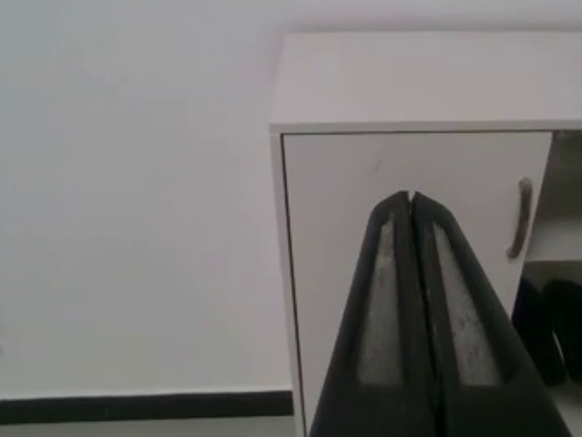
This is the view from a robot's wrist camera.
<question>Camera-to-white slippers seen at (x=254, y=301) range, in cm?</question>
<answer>I can't tell, because I don't see any white slippers.</answer>
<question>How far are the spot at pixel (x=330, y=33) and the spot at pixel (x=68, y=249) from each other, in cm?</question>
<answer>57.7 cm.</answer>
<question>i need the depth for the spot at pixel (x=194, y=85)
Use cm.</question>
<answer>84.9 cm.</answer>
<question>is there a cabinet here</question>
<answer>Yep.</answer>
